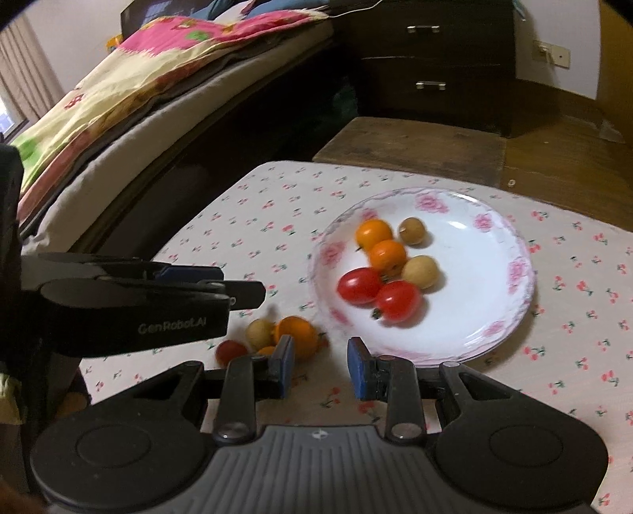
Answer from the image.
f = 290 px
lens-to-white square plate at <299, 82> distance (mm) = not in the image
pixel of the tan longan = <259, 333>
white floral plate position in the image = <495, 277>
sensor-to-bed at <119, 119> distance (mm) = 326
